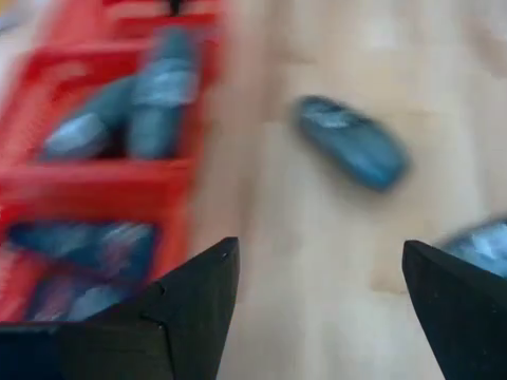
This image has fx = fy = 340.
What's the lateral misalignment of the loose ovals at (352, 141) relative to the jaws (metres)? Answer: right 0.033
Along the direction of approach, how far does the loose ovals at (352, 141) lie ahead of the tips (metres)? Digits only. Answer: 0.148
